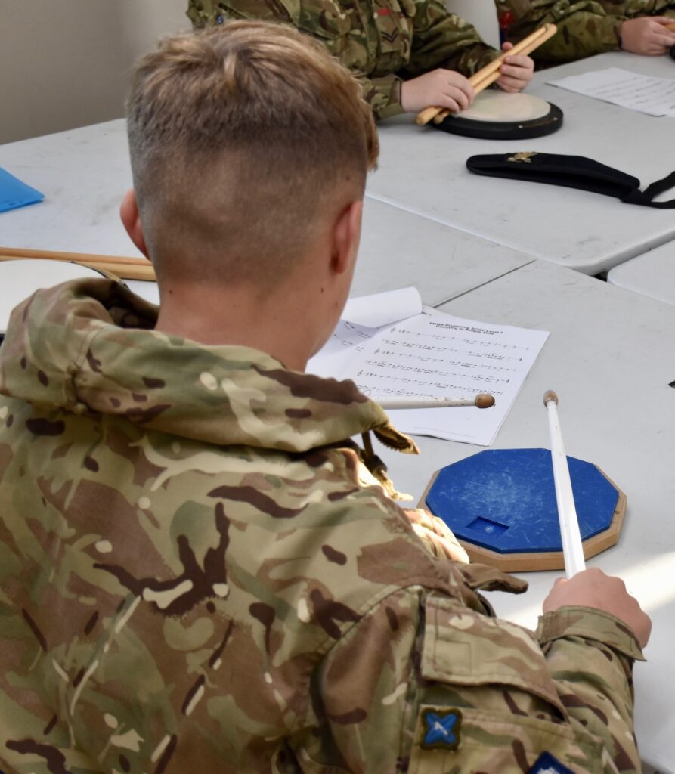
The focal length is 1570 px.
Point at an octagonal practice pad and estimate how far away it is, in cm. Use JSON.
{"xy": [522, 508], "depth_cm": 162.0}
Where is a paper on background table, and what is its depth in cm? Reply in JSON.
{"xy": [447, 372], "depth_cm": 189.0}
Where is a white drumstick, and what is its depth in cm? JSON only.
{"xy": [564, 493], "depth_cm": 154.6}
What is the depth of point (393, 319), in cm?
203.6
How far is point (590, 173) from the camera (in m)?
2.462
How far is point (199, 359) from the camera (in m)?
1.239
